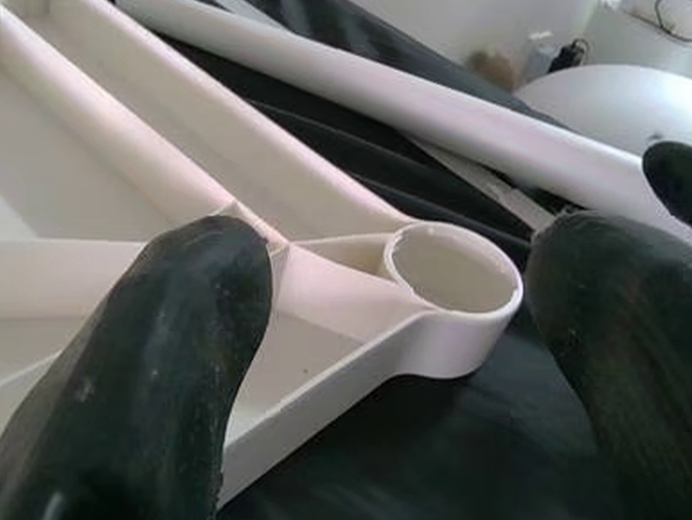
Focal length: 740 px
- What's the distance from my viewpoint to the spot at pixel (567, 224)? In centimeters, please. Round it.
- 9 cm
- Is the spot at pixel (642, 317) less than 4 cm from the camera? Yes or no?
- no
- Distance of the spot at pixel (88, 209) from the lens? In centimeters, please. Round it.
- 26 cm
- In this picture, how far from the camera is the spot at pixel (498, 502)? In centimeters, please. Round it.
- 23 cm
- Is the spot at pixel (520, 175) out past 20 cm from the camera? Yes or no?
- yes
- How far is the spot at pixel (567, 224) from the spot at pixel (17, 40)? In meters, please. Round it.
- 0.29 m
